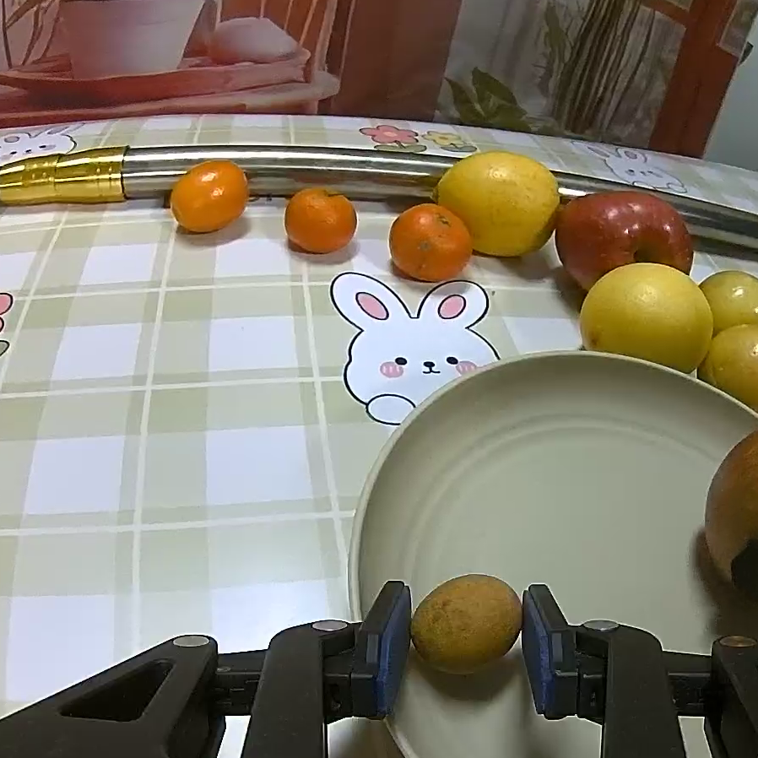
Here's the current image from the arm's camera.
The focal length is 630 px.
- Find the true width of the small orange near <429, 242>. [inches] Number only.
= 1.5
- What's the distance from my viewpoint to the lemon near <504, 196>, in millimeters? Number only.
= 283
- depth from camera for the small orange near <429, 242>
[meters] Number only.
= 0.269
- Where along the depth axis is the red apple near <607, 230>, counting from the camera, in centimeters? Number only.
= 27.2
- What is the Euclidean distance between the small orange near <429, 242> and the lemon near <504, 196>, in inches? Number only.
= 1.8
